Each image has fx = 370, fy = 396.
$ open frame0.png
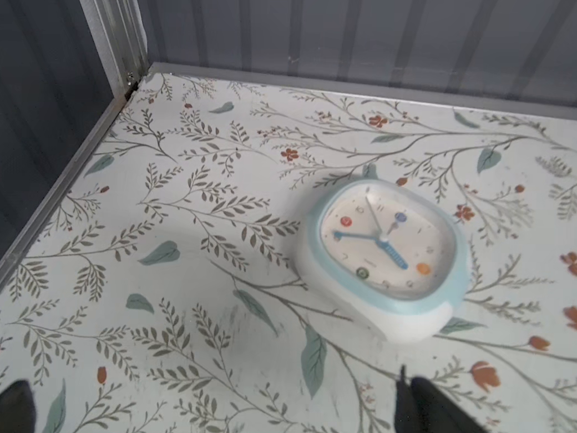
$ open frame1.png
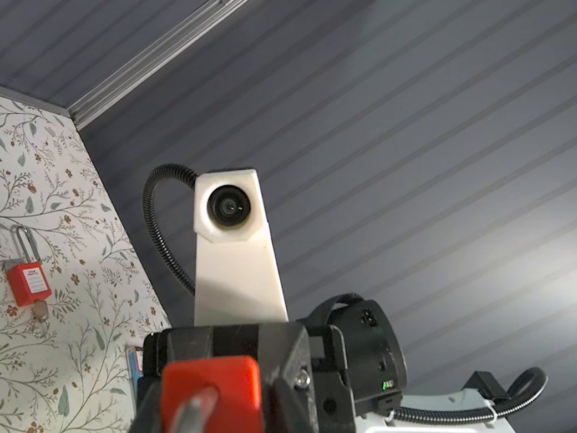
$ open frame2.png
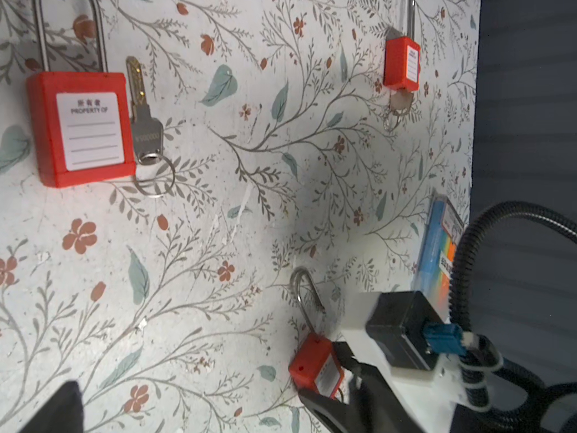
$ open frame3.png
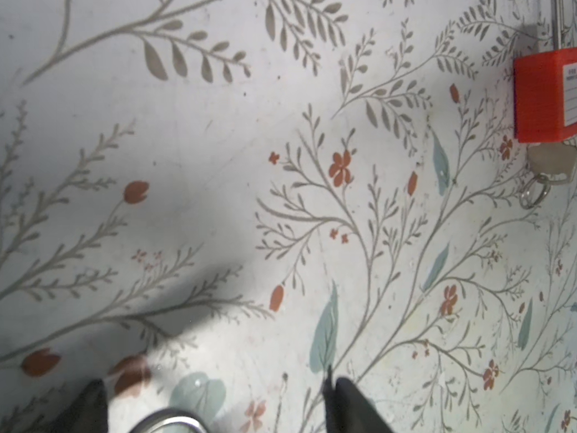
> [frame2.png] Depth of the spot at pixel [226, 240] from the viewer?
about 25.0 cm
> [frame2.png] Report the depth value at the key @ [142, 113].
about 18.6 cm
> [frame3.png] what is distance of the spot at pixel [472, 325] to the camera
about 23.4 cm
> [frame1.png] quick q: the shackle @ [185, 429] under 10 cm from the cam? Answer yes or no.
yes
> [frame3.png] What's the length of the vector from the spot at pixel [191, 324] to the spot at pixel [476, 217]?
about 17.3 cm
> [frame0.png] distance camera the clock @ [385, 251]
about 26.0 cm
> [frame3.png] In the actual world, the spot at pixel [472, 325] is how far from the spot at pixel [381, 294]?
about 8.9 cm
